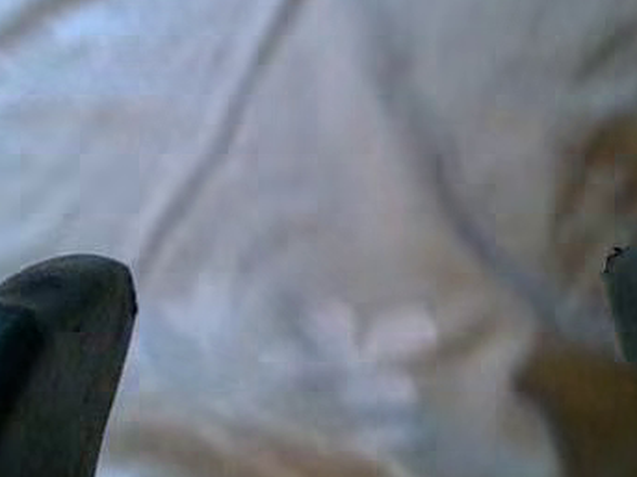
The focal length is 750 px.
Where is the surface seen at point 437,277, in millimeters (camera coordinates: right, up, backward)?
(28, -9, -176)

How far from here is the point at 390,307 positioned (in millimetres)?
174

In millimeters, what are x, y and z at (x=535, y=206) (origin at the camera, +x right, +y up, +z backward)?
(54, 8, -182)

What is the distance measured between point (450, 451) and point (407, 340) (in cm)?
2.8

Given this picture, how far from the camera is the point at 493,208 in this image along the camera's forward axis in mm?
183

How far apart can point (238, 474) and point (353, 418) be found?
1.05 inches

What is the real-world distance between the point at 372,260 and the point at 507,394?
46mm

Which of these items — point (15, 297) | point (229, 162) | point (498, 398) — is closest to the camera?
point (15, 297)

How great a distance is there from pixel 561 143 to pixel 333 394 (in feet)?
0.29

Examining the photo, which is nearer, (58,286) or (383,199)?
(58,286)

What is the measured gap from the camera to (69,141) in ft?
0.76

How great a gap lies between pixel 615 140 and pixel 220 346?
0.11 metres

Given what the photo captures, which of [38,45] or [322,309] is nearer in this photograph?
[322,309]

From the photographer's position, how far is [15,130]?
243mm

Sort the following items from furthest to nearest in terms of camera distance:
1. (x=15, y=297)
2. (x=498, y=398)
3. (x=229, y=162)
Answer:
1. (x=229, y=162)
2. (x=498, y=398)
3. (x=15, y=297)

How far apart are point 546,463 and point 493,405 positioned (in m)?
0.02

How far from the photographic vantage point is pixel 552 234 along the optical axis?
179 mm

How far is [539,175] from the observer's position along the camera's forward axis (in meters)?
0.19

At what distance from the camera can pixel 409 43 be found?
0.703 ft

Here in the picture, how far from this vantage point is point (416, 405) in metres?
0.16

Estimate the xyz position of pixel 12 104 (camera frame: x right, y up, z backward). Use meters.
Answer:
(-0.099, 0.043, -0.250)

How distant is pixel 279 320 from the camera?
0.18m

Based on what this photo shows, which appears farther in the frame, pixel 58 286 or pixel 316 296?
pixel 316 296
